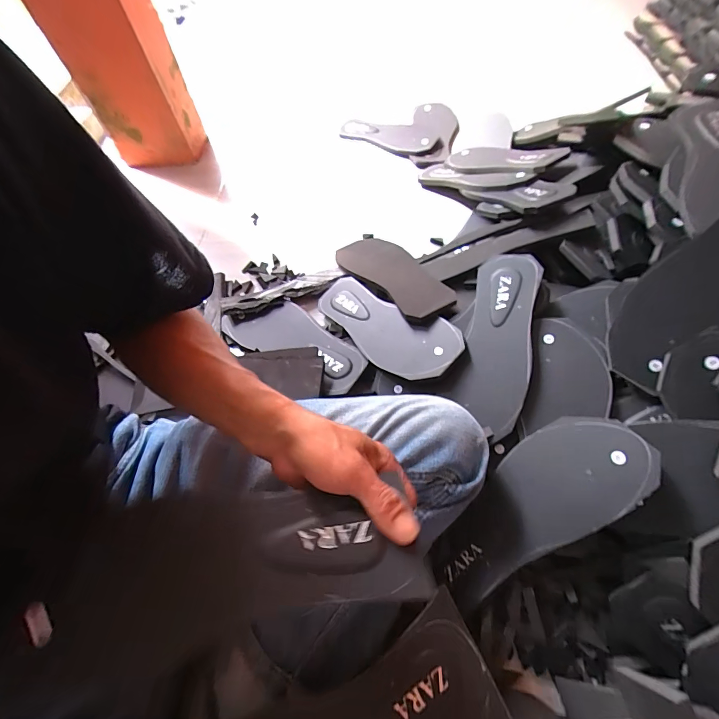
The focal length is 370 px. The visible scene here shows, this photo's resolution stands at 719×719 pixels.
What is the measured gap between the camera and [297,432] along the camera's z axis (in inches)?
10.52

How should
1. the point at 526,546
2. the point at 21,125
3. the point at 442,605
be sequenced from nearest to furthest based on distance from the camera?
the point at 21,125, the point at 442,605, the point at 526,546

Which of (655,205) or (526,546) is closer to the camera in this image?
(526,546)

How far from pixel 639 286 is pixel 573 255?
98 millimetres

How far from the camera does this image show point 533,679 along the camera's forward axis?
35.5 cm

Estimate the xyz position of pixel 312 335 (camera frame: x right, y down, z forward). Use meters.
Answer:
(-0.071, -0.036, 0.565)

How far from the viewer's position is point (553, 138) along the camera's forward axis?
0.66 metres

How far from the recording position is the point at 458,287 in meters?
0.55

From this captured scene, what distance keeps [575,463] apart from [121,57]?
1025 mm

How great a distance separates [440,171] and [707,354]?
555 mm

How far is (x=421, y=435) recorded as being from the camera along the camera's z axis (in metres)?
0.35

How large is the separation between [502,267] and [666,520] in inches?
12.36

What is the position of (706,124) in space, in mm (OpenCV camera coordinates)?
(423, -287, 455)

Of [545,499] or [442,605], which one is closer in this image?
[442,605]

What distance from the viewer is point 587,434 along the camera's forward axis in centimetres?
36.3

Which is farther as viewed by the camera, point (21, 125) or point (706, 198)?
point (706, 198)

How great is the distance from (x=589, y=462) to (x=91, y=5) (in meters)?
1.04

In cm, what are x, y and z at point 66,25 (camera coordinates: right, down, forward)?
(-53.7, -61.2, 68.5)

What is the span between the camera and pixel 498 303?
47.1cm

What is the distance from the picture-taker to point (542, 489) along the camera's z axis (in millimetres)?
369

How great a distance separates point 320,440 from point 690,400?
1.171 feet

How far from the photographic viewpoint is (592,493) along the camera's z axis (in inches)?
13.49

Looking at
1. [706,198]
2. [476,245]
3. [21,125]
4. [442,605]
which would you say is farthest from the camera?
[476,245]
